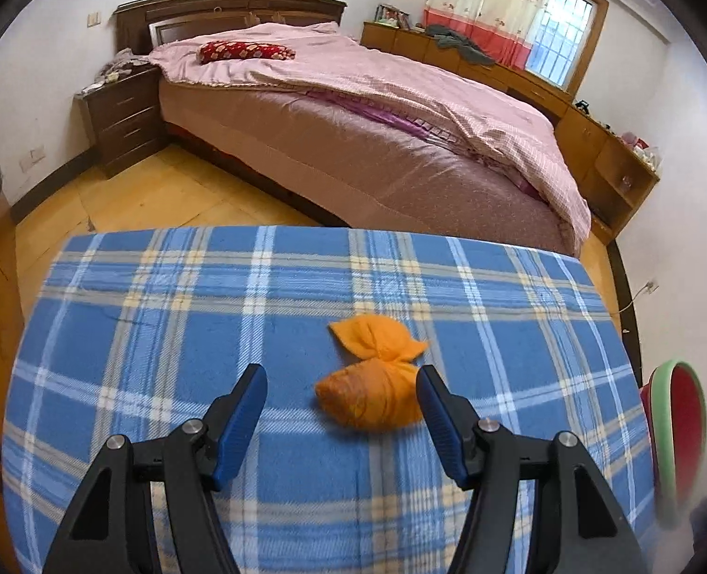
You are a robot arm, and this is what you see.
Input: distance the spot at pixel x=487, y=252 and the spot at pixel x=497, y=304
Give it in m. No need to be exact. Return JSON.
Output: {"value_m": 0.06}
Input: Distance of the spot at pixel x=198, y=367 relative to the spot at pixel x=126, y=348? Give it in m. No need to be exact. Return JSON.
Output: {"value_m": 0.05}
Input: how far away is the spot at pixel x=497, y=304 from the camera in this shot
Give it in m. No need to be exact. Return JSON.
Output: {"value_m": 0.20}
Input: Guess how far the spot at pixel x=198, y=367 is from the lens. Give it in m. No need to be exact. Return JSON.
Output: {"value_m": 0.13}
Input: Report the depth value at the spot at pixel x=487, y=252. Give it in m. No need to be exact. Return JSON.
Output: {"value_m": 0.24}
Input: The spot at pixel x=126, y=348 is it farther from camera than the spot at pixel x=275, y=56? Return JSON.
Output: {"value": false}
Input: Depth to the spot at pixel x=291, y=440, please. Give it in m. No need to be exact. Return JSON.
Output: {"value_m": 0.12}
